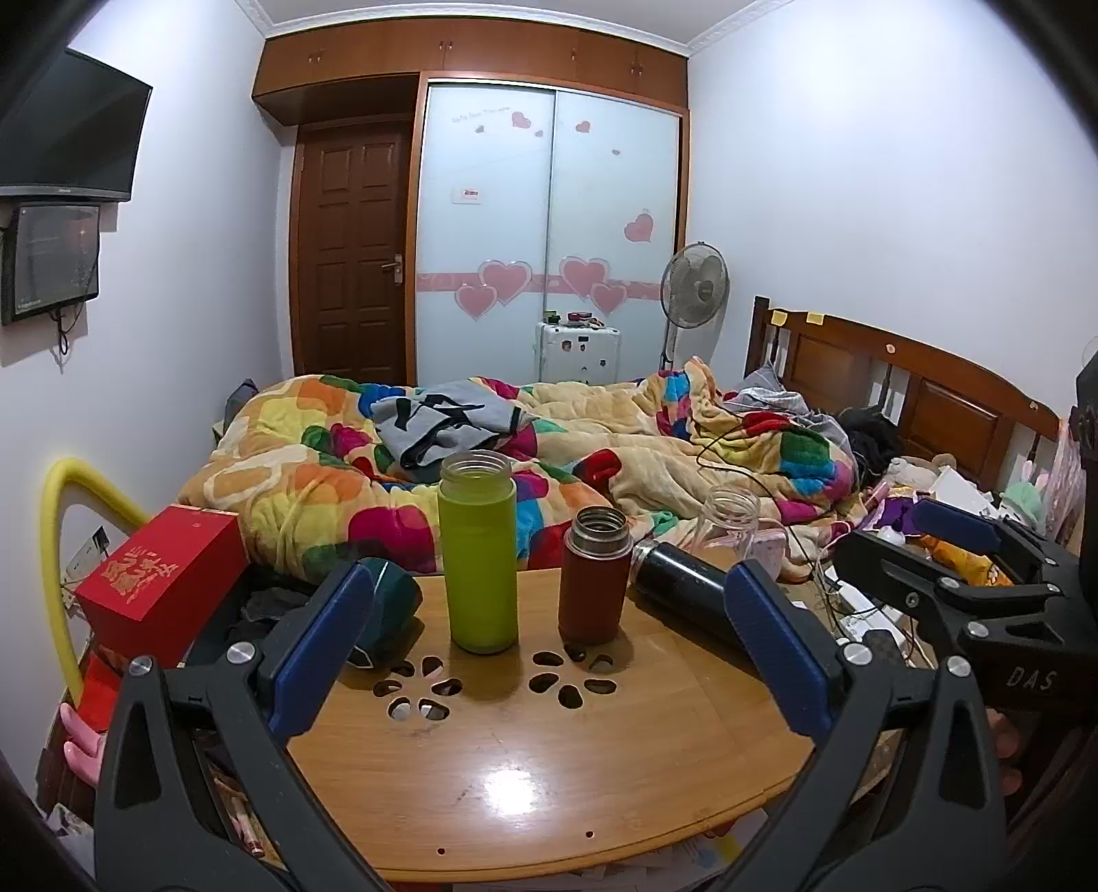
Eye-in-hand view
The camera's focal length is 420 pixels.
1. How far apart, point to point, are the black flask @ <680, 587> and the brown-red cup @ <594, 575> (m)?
0.111 m
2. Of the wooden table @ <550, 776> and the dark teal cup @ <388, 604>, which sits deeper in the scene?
The dark teal cup is further.
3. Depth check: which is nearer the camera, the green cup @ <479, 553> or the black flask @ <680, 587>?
The green cup is nearer the lens.
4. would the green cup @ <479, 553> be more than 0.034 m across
yes
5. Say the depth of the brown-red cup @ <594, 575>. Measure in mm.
Maybe 336 mm.
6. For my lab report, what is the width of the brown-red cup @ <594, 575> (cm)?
I'd put it at 5.7 cm.
